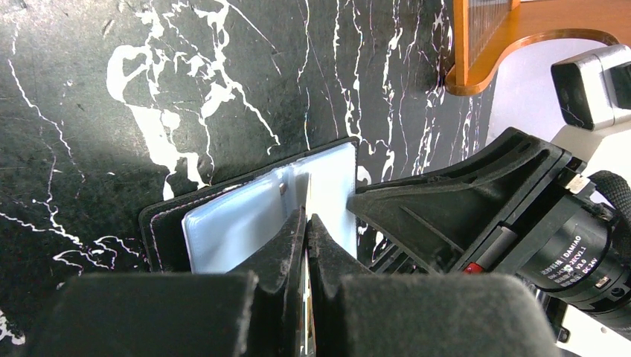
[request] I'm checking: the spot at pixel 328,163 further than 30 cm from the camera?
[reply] no
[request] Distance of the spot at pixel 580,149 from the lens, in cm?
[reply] Roughly 17.8 cm from the viewpoint.
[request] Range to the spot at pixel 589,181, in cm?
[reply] Depth: 15.4 cm.
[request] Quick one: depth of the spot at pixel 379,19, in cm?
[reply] Close to 22.6 cm.
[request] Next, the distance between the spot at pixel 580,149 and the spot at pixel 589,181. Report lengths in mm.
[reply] That's roughly 33 mm.
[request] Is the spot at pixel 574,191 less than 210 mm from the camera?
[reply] yes
